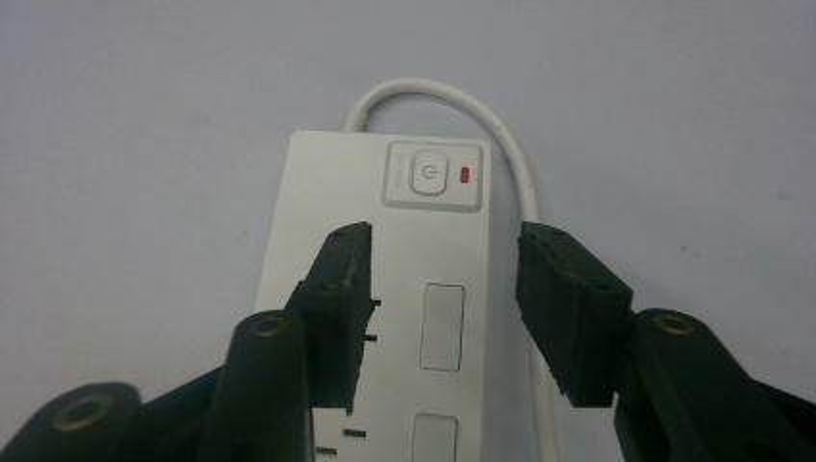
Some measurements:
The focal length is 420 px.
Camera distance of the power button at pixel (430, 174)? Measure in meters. 0.163
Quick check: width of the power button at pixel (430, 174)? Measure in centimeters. 1.3
